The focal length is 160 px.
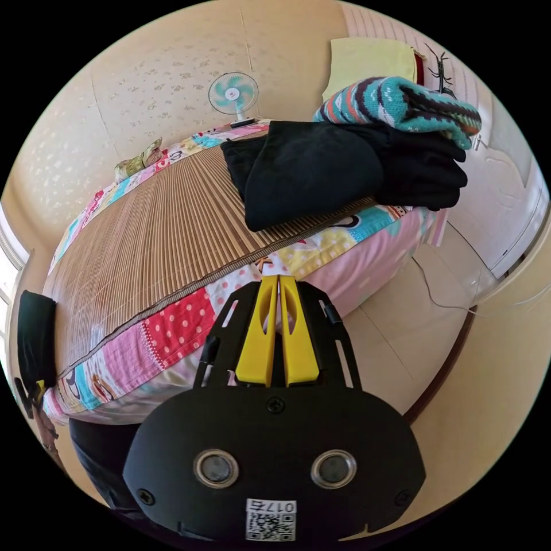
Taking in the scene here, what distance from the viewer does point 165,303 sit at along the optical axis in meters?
0.189

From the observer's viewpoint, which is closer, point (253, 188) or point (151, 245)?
point (253, 188)

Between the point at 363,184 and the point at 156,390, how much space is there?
15.69 inches

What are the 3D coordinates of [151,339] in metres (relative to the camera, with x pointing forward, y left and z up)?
(0.171, 0.168, -0.076)

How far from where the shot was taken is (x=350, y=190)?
163mm

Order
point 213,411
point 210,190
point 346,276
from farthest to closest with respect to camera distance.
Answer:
point 210,190 > point 346,276 > point 213,411

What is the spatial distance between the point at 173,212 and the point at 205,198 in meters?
0.084

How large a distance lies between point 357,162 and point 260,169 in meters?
0.133

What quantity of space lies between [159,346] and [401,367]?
1.027 meters

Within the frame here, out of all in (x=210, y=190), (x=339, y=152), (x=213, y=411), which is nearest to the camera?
(x=213, y=411)

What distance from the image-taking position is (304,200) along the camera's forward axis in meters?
0.173

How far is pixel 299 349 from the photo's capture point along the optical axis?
69 mm

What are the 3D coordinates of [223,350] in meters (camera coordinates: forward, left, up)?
(0.068, 0.024, -0.031)

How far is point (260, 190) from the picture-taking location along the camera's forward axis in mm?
186

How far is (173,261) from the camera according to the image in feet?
0.758

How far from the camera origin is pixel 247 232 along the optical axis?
24.6cm

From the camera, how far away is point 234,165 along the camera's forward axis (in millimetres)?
251

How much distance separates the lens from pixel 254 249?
0.223 metres

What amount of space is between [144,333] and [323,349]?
231mm

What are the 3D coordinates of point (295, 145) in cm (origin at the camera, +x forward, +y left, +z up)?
(21.9, -3.3, 23.4)

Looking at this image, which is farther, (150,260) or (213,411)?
(150,260)

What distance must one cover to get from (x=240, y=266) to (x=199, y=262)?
0.069 meters

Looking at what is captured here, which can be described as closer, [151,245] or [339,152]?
[339,152]
